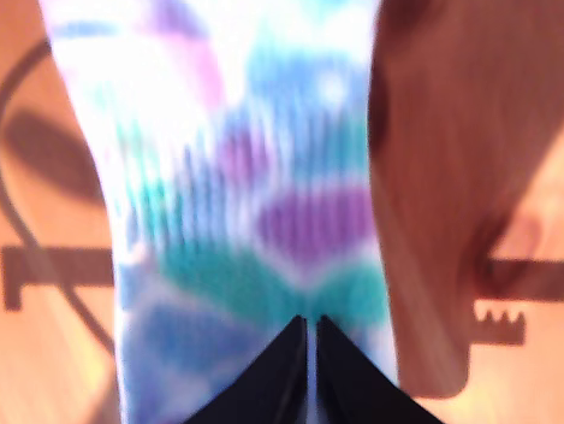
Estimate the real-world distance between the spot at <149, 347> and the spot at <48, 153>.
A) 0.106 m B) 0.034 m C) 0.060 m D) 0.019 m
C
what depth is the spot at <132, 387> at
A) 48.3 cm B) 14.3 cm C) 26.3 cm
B
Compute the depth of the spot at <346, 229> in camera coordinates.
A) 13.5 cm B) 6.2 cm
A
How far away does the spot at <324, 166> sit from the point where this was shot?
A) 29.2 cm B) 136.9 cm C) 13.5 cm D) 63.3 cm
C
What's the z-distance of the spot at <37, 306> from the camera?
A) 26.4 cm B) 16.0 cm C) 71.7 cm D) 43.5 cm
B
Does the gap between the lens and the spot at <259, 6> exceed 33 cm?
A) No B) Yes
A
